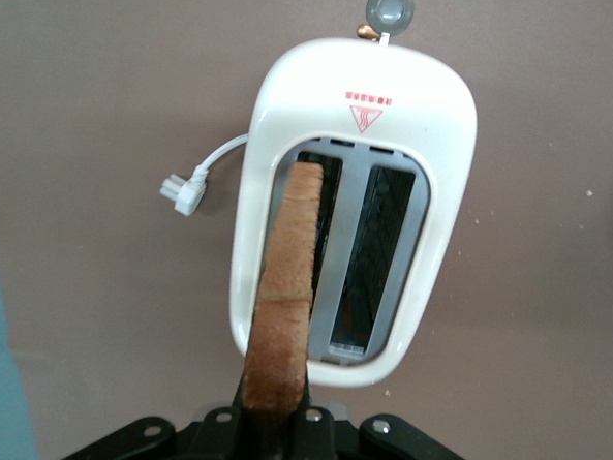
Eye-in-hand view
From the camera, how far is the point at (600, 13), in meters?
0.32 m.
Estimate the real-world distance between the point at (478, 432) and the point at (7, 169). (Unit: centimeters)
62 cm.
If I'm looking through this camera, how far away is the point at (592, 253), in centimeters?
40 cm.
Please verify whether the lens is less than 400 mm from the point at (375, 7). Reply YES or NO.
YES.
